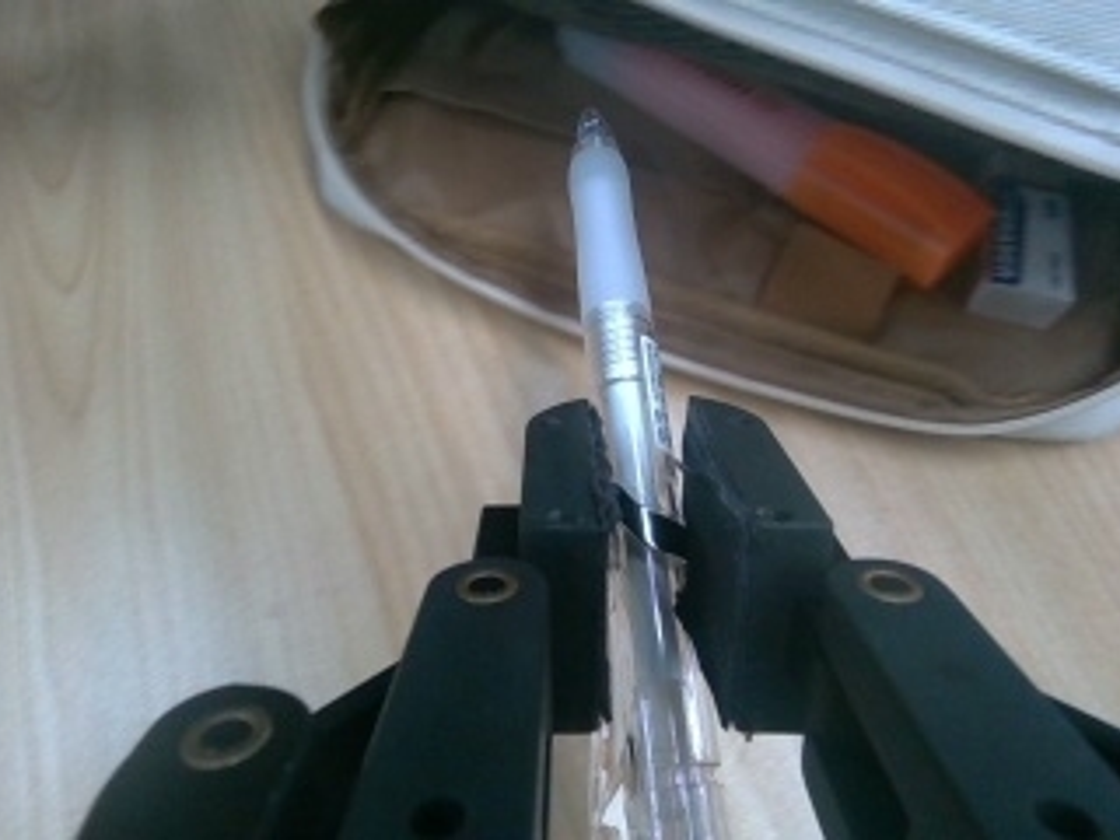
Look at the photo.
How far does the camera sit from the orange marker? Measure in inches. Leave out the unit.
6.6
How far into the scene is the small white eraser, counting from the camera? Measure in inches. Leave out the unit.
6.7
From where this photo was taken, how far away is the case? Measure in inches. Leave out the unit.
7.2
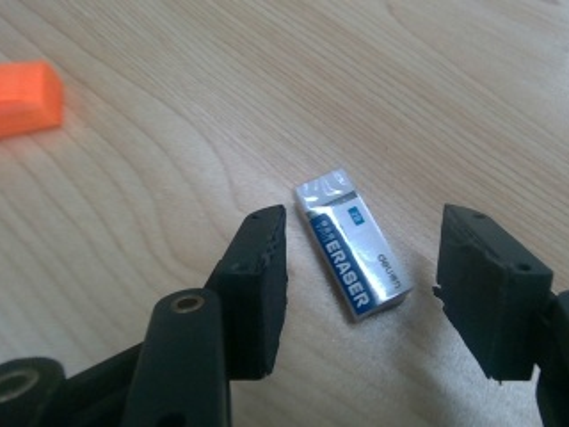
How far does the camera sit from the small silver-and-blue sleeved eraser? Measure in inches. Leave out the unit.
4.4
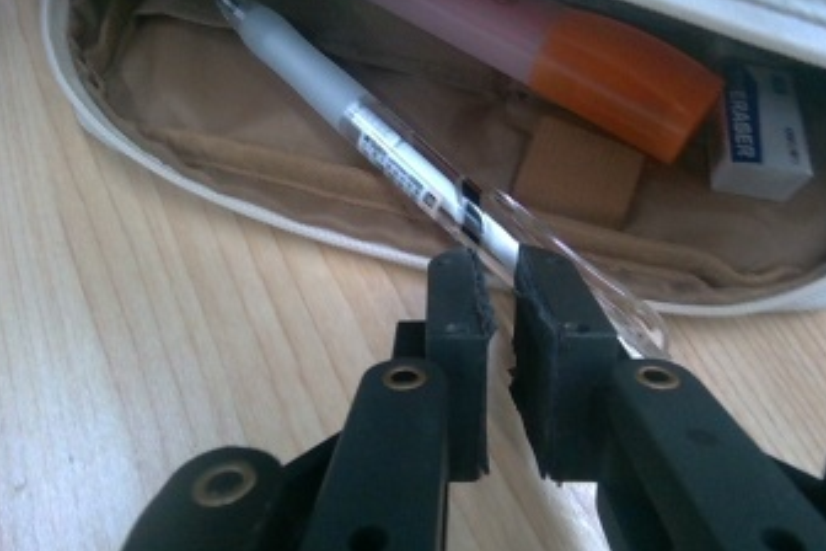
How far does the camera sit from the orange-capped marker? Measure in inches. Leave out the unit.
5.0
